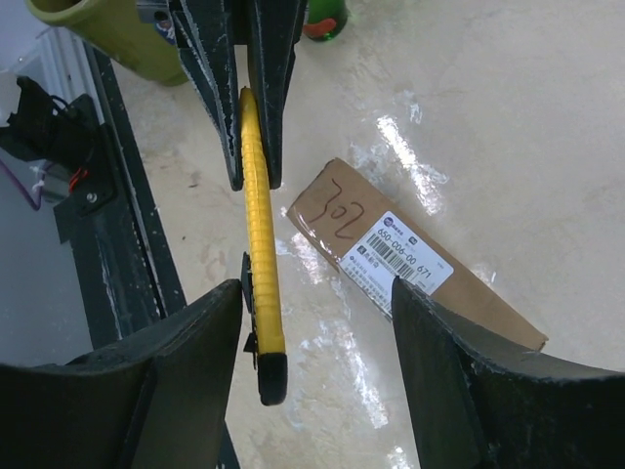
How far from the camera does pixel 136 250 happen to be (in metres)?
0.513

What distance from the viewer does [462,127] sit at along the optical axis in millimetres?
397

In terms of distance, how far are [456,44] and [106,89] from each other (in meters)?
0.522

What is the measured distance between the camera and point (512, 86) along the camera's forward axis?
0.388 meters

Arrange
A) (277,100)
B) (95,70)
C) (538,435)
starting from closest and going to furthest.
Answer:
1. (538,435)
2. (277,100)
3. (95,70)

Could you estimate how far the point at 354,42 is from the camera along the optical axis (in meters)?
0.461

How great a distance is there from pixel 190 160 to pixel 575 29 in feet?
1.510

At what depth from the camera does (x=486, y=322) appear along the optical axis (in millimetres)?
291

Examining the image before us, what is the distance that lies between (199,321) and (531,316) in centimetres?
33.3

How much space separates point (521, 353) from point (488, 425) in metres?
0.020

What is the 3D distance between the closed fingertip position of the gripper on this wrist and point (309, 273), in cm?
27.6

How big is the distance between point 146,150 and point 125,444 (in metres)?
0.551

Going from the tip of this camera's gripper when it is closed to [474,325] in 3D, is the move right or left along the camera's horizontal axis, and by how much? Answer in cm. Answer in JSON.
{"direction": "right", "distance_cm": 4.0}

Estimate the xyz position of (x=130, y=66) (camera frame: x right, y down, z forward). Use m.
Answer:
(-0.244, -0.223, 0.489)

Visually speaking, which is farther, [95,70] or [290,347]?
[95,70]

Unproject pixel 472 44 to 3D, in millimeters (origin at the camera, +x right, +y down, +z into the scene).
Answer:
(164, -212, 411)

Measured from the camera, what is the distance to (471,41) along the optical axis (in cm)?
41.2

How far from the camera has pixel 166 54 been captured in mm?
480

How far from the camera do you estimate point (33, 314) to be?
55.0 cm

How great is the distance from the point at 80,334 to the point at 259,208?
1.624 feet

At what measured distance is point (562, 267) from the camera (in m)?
0.342

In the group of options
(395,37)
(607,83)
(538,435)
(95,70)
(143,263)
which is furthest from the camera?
(95,70)

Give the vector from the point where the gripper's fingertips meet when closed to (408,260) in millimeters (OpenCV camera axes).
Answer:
(75, -1, 170)

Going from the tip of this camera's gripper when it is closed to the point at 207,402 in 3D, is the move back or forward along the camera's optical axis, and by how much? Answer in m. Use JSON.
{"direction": "back", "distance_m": 0.050}

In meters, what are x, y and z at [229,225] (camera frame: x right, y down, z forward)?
(-0.111, -0.019, 0.472)

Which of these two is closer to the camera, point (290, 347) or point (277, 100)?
point (277, 100)

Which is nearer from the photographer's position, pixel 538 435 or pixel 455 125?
pixel 538 435
